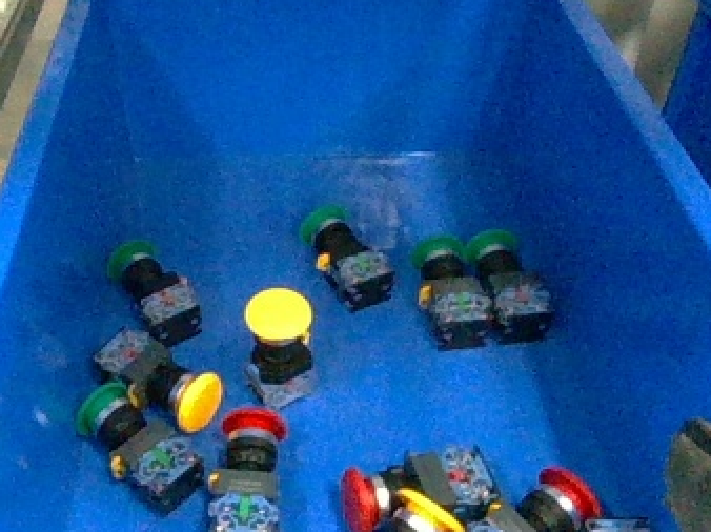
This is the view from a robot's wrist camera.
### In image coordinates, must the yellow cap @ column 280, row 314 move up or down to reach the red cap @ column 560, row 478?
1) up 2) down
2

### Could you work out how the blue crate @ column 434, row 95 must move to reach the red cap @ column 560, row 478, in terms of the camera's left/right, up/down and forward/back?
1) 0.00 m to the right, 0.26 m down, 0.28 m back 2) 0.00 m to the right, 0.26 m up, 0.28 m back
1

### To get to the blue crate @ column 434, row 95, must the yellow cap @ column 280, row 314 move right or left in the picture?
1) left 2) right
2

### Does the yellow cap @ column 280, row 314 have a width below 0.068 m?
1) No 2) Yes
2

